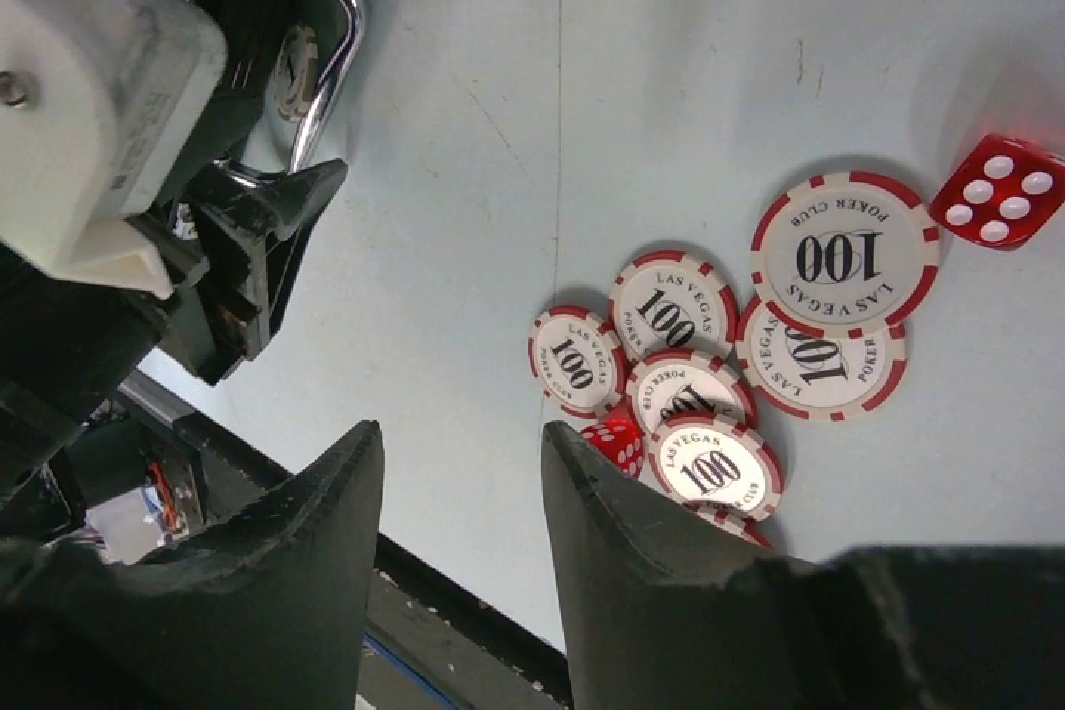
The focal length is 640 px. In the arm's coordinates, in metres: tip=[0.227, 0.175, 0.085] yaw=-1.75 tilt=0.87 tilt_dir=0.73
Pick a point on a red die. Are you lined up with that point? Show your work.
Red die: pixel (1008, 188)
Where the gripper would land if lowered straight down: (624, 344)
Gap right in the image ≈ 0.082 m
Gap up in the image ≈ 0.056 m
Image right, in the arm's axes = (cos(yaw), sin(yaw)) = (cos(-1.75), sin(-1.75)) = (-0.178, -0.984)
Image up, in the arm's axes = (-sin(yaw), cos(yaw)) = (0.984, -0.178)
Move = gap right × image right + gap up × image up = 0.082 × (-0.178, -0.984) + 0.056 × (0.984, -0.178) = (0.041, -0.091) m
Goal = tip + move = (0.227, 0.175) + (0.041, -0.091) = (0.268, 0.084) m
Distance to move = √(0.041² + (-0.091)²) = 0.100 m
Lined up (within 0.02 m)? 0.100 ≥ 0.02, so no
